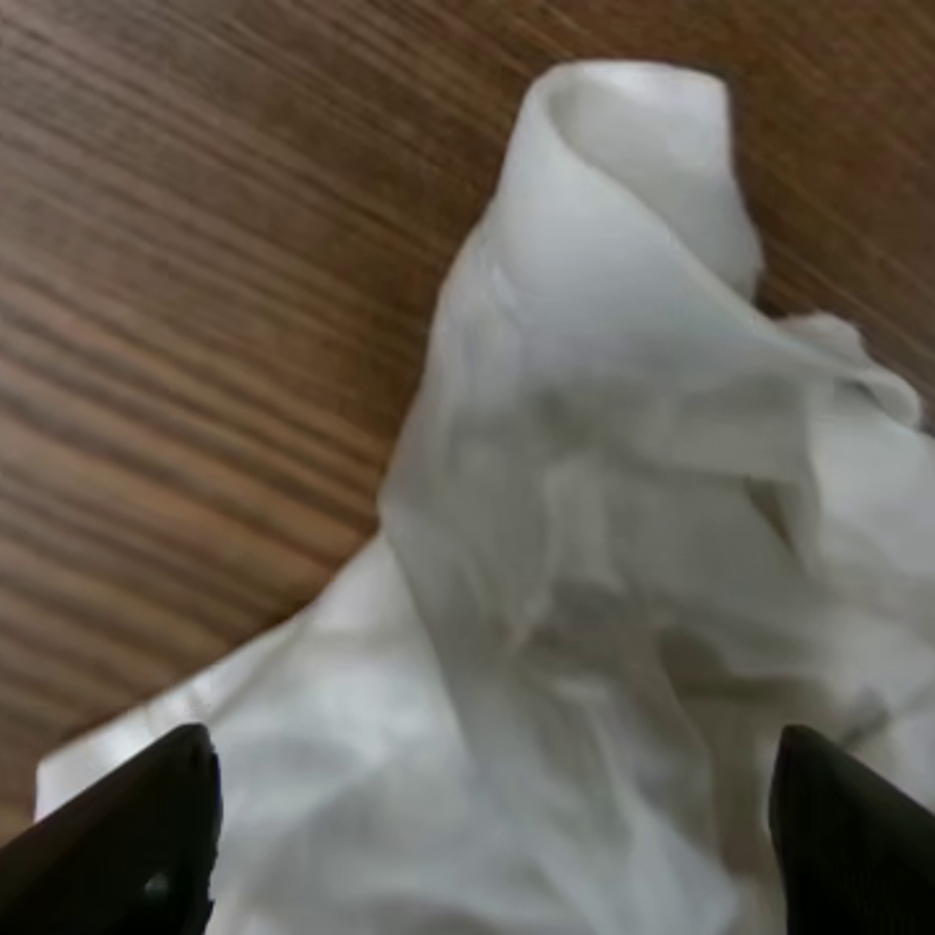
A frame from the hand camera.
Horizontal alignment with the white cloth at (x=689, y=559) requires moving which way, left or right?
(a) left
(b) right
b
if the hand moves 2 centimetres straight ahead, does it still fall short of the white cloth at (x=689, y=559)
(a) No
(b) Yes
b
